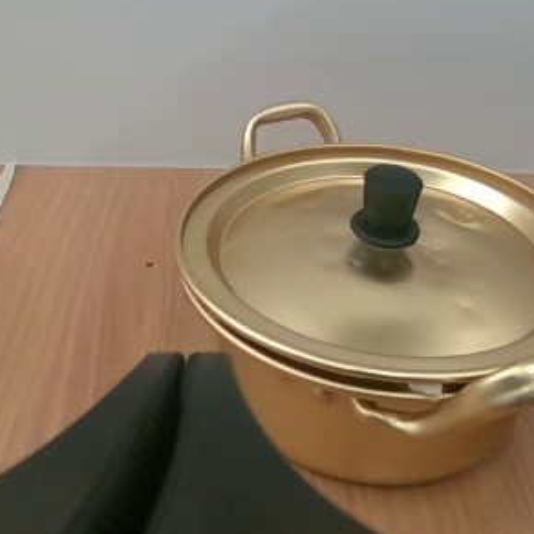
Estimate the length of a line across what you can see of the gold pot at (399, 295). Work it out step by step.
Physical size ≈ 18.7 cm
Edges: (284, 107), (498, 445)
Size in the image = √((498 - 284)² + (445 - 107)²) = 400 px
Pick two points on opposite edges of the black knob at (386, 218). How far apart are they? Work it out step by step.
Physical size ≈ 3.2 cm
Edges: (384, 248), (390, 165)
Size in the image = √((390 - 384)² + (248 - 165)²) = 83 px
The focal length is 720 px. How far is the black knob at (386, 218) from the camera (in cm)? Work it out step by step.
Depth = focal length × physical size / size in the image = 720 × 3.2 / 83 = 27.8 cm
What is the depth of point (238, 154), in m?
0.50
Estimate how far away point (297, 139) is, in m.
0.49
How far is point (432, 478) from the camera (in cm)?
26.9
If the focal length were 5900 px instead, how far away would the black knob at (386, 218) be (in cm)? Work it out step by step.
Depth = focal length × physical size / size in the image = 5900 × 3.2 / 83 = 227.5 cm
